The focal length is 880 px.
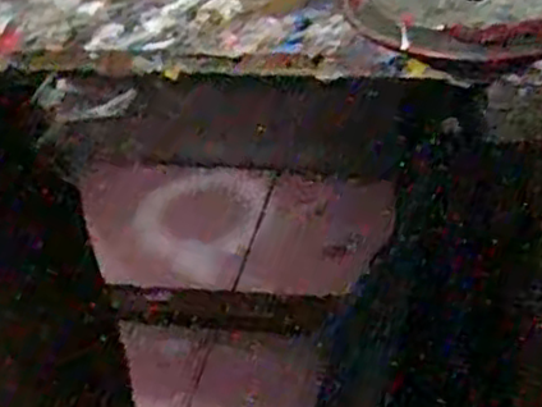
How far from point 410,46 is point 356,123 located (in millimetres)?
43

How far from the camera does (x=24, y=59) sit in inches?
13.41

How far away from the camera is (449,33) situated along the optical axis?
291mm

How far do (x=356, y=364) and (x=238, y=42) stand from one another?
190mm

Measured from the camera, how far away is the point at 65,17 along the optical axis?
35.0 cm

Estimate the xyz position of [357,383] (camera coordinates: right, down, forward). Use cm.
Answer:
(4.3, 8.8, 44.1)

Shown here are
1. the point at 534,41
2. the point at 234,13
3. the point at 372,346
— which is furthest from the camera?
the point at 372,346

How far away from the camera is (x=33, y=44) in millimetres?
338

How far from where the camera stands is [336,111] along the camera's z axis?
32.4cm

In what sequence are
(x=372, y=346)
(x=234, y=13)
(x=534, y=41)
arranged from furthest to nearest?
(x=372, y=346) → (x=234, y=13) → (x=534, y=41)

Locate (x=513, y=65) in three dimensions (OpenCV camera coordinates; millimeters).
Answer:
(81, -46, 289)

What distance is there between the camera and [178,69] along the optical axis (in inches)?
12.81

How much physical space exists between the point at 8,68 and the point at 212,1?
83 millimetres

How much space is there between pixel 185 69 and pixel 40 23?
6.7 centimetres

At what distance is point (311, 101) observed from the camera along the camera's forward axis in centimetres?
32.3

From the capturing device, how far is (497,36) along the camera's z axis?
289 millimetres

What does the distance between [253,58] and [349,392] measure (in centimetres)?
20.0

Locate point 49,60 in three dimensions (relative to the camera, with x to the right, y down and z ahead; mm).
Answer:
(-83, -54, 337)

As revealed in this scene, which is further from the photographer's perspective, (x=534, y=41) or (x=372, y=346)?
(x=372, y=346)

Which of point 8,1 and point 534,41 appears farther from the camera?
point 8,1

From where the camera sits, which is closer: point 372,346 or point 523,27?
point 523,27

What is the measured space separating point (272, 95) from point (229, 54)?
2.2 centimetres

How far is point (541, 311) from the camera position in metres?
0.41
